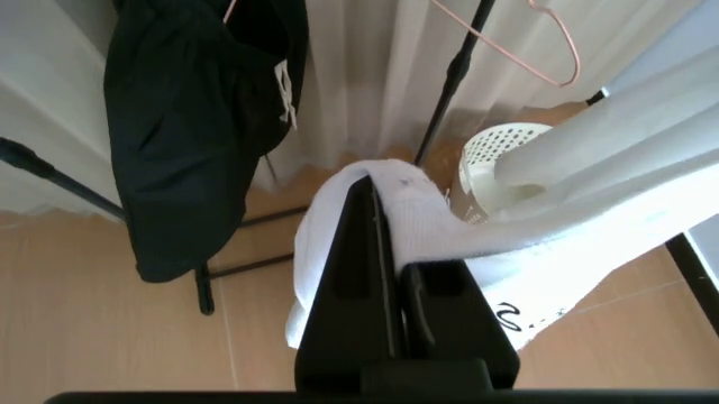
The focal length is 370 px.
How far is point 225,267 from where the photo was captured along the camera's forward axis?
135.0 cm

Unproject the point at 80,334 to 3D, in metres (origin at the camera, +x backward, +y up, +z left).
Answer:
(-1.241, -0.454, 0.931)

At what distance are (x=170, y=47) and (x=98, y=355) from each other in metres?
1.26

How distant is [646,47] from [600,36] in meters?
0.27

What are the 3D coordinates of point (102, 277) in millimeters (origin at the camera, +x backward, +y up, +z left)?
(-1329, -277, 914)

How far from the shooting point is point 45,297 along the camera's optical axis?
1290 mm

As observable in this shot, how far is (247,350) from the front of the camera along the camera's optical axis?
4.055 ft

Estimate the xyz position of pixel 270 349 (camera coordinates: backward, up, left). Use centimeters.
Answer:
(-124.0, -50.0, 28.5)

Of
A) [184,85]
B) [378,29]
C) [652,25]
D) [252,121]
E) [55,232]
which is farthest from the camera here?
[55,232]

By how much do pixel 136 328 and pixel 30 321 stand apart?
0.36 m

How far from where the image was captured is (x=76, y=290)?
4.283 feet

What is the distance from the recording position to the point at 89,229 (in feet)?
4.62

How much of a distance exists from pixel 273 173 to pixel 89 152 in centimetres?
55.2

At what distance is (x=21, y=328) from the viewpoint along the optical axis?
1244 mm

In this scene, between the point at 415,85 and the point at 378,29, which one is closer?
the point at 378,29

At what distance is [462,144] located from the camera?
1.57 meters

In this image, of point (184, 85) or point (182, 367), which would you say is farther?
point (182, 367)

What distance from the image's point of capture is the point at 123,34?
36.3 cm

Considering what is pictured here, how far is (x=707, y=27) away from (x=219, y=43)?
1.45 metres

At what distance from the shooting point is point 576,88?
56.78 inches

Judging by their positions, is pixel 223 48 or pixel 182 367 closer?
pixel 223 48

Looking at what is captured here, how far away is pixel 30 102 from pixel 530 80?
1.43 meters

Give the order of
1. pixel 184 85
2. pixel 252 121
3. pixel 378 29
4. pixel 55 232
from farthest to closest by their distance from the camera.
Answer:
pixel 55 232, pixel 378 29, pixel 252 121, pixel 184 85
